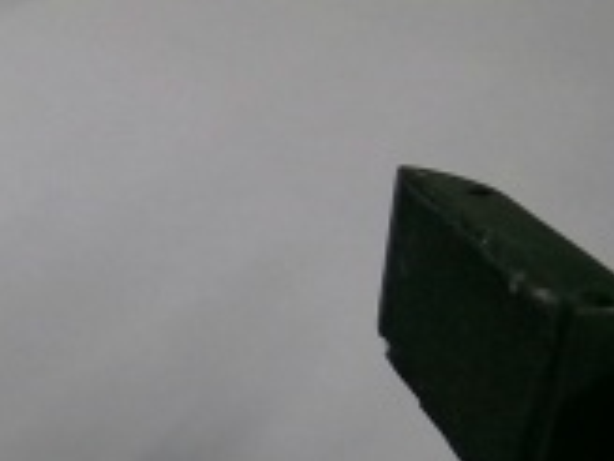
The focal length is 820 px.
Operator: Distance of the spot at (511, 380) from the lens? (in centimeters)
Robot: 8.7 centimeters.
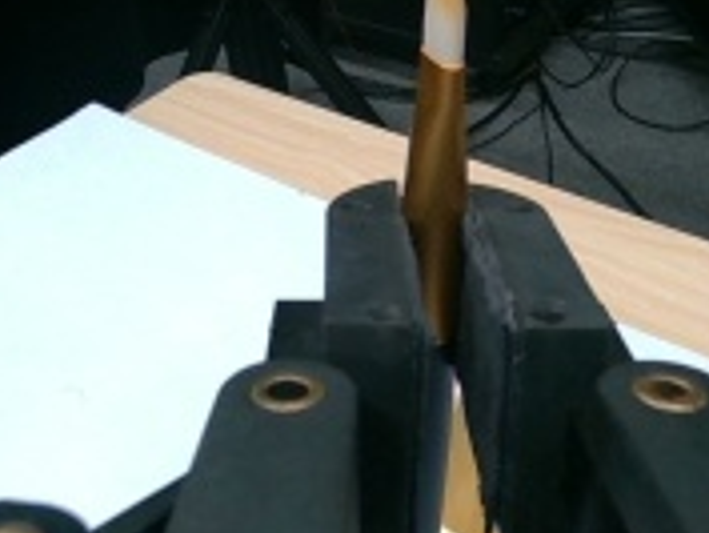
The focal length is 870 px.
Operator: Distance of the spot at (354, 22) from the lens? (in centimeters)
Robot: 179.4 centimeters.
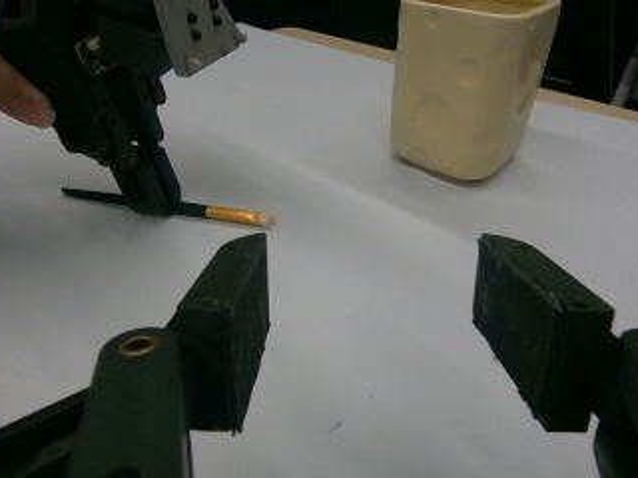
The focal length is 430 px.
Operator: Distance of the stick at (226, 212) from the lens? (in centimeters)
Robot: 26.6 centimeters.
